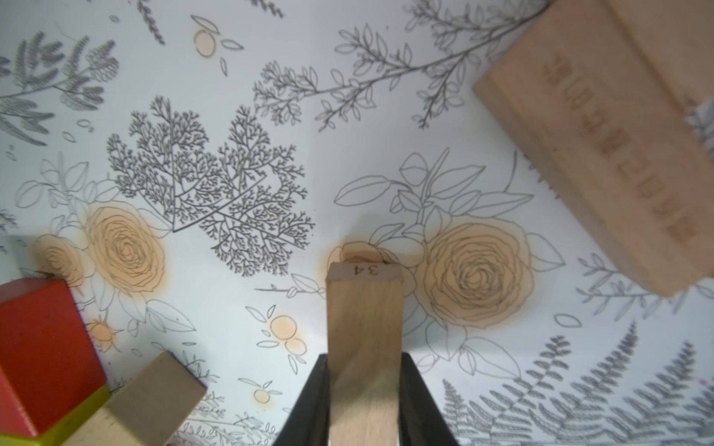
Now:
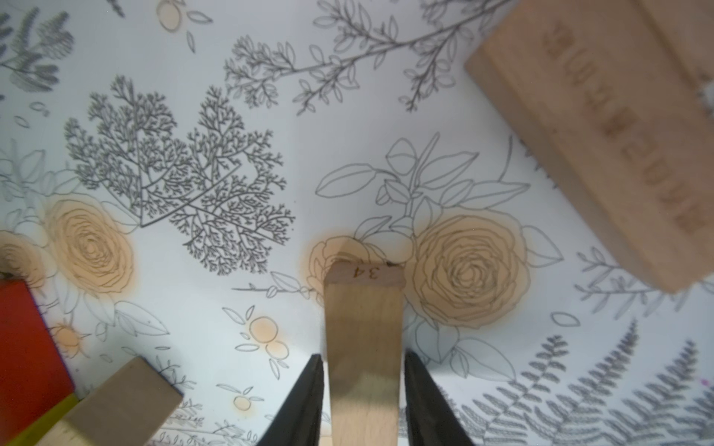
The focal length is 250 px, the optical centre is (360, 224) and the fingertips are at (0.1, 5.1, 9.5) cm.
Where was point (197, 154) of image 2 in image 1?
[226, 166]
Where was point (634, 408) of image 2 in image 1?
[635, 406]
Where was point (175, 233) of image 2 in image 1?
[204, 237]
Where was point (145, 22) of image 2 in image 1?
[182, 49]
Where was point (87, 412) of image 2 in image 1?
[124, 401]
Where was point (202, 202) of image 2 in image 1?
[230, 209]
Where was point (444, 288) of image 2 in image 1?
[453, 290]
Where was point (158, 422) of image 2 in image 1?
[185, 413]
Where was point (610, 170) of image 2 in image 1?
[606, 184]
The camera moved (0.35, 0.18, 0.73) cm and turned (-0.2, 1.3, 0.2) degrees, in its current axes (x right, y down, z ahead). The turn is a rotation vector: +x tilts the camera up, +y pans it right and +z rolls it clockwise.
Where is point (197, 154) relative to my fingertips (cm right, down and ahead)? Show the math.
In image 1: (226, 166)
Lens distortion: small
Corrected for the turn = (226, 166) rotated by (0.2, -1.3, -0.2) degrees = (218, 165)
Parallax in x = 218 - 197 = 21 px
Pixels from centre = 218 - 360 = -142 px
Depth = (focal length * move right - pixels from centre * move ahead) / parallax = (250 * 0.35 - (-142) * 0.73) / 21 = (87.5 - (-103.66)) / 21 = 191.16 / 21 = 9.1 cm
Right of the camera ≈ -6.0 cm
Down from the camera ≈ -2.4 cm
From the fingertips = (right, down, depth) - fingertips = (-6.0, -2.4, 9.1) - (0.1, 5.1, 9.5) = (-6.1, -7.5, -0.4) cm
Between the fingers? no
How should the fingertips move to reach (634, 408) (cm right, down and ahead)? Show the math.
In image 1: (635, 406)
Lens distortion: small
Corrected for the turn = (635, 406) rotated by (0.2, -1.3, -0.2) degrees = (623, 399)
Parallax in x = 623 - 634 = -11 px
Pixels from centre = 623 - 360 = 263 px
Depth = (focal length * move right - pixels from centre * move ahead) / parallax = (250 * 0.35 - 263 * 0.73) / (-11) = (87.5 - 191.99) / (-11) = -104.49 / (-11) = 9.5 cm
Right of the camera ≈ 10.5 cm
Down from the camera ≈ 6.5 cm
From the fingertips = (right, down, depth) - fingertips = (10.5, 6.5, 9.5) - (0.1, 5.1, 9.5) = (10.4, 1.4, 0.0) cm
Between the fingers? no
